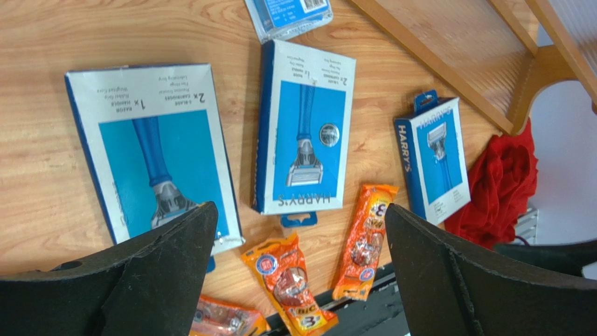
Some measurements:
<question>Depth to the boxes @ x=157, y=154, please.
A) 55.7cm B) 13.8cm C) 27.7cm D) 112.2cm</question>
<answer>C</answer>
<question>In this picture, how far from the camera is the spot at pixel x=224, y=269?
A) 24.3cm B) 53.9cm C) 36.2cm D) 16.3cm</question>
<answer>C</answer>
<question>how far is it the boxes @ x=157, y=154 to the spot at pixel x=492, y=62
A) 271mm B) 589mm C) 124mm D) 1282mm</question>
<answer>B</answer>
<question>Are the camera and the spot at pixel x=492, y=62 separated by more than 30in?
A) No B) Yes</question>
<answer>A</answer>
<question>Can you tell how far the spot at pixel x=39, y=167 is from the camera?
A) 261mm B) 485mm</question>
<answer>A</answer>
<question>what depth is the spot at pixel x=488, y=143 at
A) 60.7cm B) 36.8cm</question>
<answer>A</answer>
